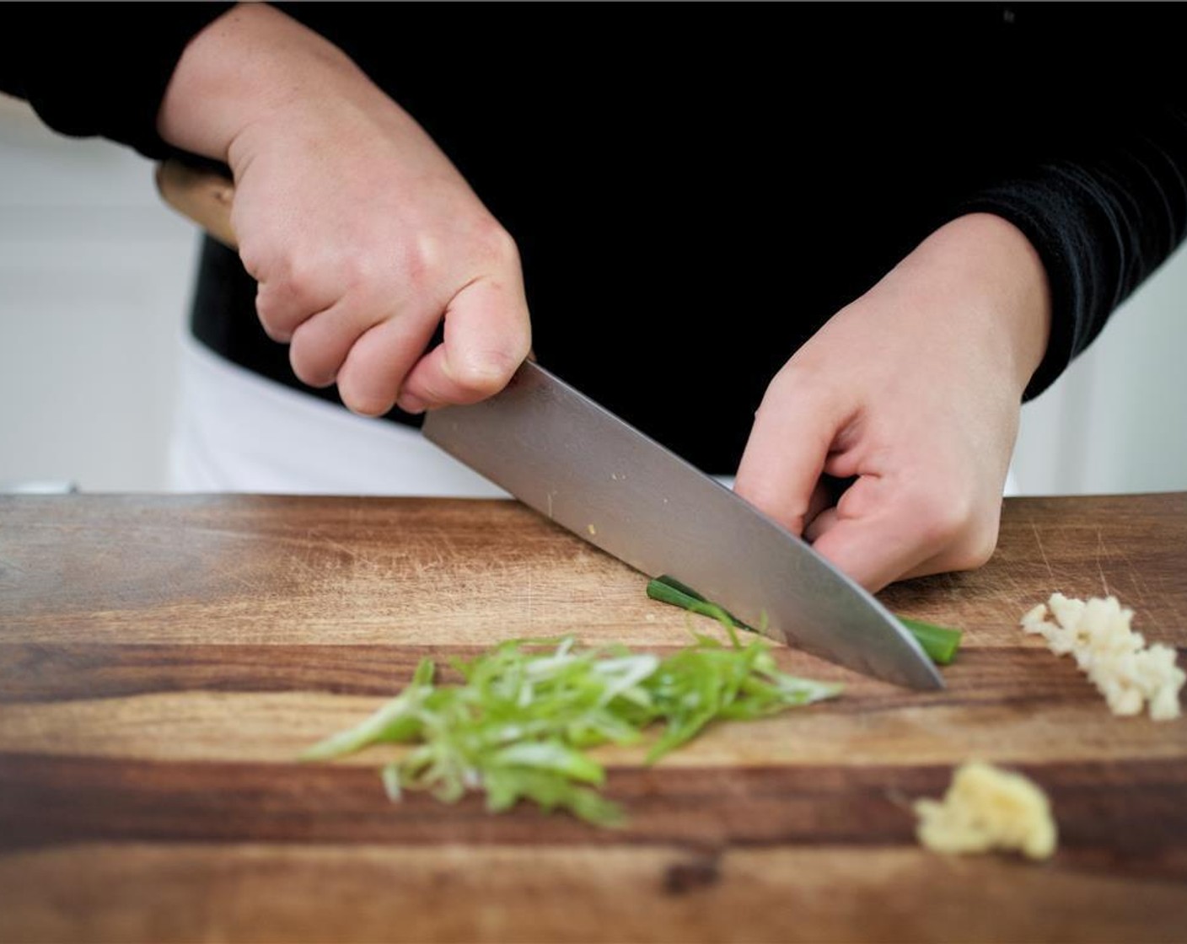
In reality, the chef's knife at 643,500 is 4.1 centimeters wide.
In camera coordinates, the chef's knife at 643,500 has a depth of 65.9 centimeters.
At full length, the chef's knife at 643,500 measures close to 32.7 centimeters.
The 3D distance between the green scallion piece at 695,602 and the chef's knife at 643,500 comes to 4.2 centimeters.
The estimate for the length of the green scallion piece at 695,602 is 10.3 centimeters.
